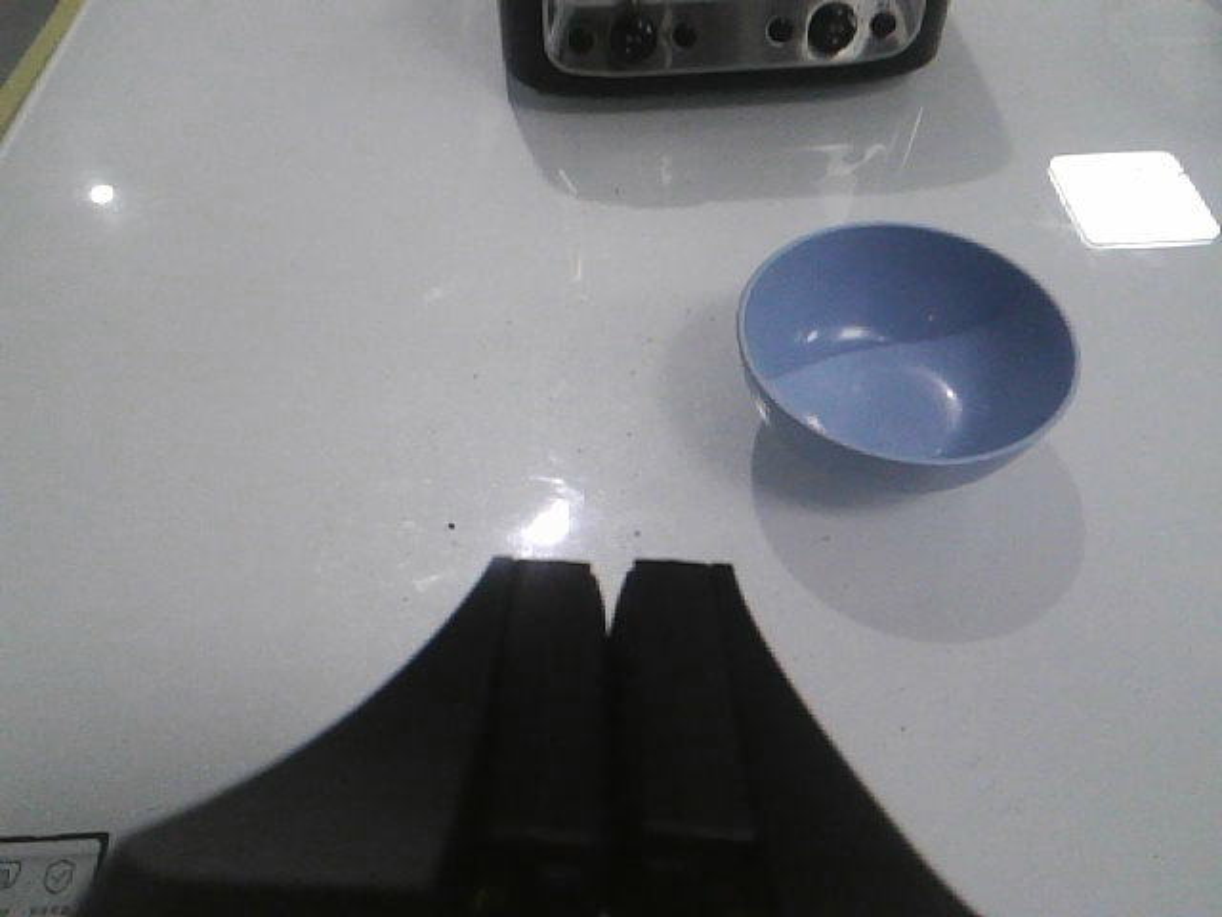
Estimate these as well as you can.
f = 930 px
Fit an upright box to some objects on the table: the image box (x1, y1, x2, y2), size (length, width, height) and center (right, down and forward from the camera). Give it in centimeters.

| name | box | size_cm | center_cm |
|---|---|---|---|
| blue bowl | [739, 224, 1077, 491] | [13.4, 12.8, 5.6] | [12.1, -3.6, 40.2] |

